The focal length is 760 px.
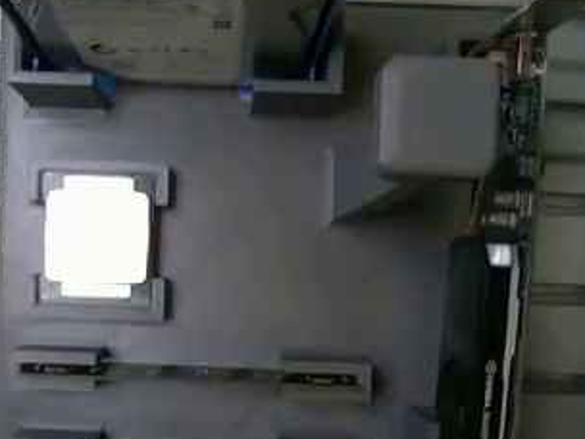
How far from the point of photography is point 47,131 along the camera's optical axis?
0.32 m

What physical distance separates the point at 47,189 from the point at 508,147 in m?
0.18

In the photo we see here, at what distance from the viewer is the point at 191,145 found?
0.33m

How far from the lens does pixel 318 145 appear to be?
330mm

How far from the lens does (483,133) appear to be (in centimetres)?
19.3

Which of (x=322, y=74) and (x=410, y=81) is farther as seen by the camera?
(x=322, y=74)

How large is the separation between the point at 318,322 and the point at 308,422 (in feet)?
0.14

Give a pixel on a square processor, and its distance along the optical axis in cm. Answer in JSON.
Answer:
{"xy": [97, 232], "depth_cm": 30.4}

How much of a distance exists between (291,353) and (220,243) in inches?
2.18

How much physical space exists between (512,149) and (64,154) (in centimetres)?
17.7

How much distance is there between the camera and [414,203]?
33.1 cm

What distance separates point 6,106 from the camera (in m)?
0.32

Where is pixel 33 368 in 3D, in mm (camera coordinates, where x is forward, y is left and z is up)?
(291, 104, -59)

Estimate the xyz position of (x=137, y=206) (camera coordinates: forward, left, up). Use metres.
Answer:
(0.307, 0.063, 0.005)

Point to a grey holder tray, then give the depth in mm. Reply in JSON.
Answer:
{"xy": [226, 266], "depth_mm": 321}

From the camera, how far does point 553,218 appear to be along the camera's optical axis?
34.5 centimetres

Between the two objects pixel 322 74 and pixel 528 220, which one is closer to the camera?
pixel 528 220

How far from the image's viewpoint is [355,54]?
1.101 ft

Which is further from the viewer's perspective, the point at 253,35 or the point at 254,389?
the point at 254,389
